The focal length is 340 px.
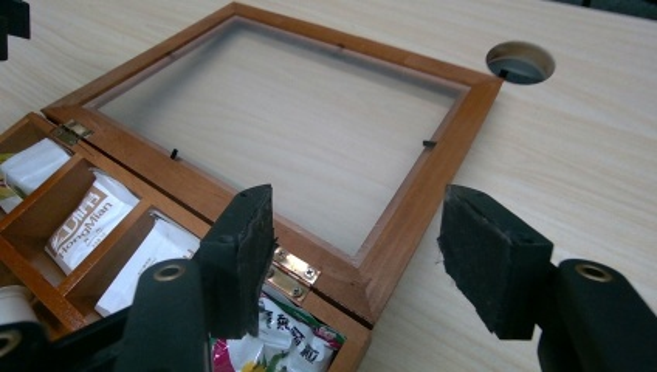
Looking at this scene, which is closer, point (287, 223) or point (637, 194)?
point (287, 223)

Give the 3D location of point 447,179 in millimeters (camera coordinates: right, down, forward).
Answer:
(64, -3, 180)

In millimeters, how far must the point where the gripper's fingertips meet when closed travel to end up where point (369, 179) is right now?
116

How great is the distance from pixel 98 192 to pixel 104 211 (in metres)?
0.014

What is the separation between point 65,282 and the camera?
0.158 meters

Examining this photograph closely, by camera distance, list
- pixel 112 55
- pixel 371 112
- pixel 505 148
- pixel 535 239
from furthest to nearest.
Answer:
pixel 112 55 > pixel 371 112 > pixel 505 148 > pixel 535 239

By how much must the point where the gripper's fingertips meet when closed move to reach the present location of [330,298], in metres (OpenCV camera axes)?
(-0.008, 0.041, 0.029)

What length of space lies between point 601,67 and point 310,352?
0.287m

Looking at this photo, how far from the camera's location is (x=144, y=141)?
20.8cm

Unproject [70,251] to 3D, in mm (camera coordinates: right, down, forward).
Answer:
(-142, 37, 185)

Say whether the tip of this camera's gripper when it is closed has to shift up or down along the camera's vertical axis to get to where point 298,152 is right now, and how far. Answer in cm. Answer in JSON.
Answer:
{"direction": "up", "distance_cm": 3.0}

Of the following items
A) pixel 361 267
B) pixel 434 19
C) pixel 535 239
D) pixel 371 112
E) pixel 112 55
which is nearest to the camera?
pixel 535 239

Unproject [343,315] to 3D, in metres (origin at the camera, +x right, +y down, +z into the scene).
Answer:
(0.006, 0.052, 0.136)

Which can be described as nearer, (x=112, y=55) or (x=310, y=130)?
(x=310, y=130)

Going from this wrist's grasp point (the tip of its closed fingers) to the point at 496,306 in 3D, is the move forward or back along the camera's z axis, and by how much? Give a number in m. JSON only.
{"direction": "back", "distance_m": 0.039}

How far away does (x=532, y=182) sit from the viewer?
0.693 ft

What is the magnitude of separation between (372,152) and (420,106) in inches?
2.17

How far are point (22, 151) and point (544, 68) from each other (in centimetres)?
36.8

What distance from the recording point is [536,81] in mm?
251

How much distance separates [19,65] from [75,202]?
0.828 ft

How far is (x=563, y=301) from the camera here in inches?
2.42

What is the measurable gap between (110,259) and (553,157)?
26.7 centimetres

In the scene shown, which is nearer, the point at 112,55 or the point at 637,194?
the point at 637,194

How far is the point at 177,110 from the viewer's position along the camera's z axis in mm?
280

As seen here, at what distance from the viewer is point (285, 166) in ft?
0.784

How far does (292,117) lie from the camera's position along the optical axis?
0.262 meters

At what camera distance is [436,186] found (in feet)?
0.580
